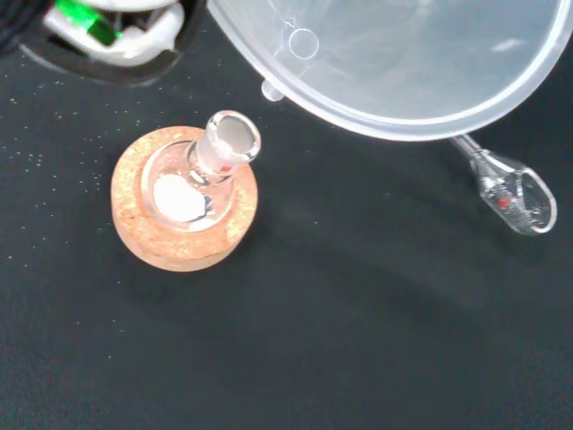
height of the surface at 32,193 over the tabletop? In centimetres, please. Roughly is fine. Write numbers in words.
Zero centimetres.
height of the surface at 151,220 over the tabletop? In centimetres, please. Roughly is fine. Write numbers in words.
Four centimetres.
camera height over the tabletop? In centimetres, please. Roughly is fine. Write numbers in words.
Thirty-one centimetres.
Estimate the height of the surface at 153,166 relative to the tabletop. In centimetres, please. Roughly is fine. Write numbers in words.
Five centimetres.
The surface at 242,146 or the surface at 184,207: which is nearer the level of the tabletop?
The surface at 184,207.
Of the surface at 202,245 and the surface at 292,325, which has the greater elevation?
The surface at 202,245.
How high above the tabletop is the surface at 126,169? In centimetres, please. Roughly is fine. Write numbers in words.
Four centimetres.
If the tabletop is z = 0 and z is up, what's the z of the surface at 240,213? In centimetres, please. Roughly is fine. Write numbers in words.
Three centimetres.
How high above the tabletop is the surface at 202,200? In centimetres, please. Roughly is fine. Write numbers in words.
Four centimetres.
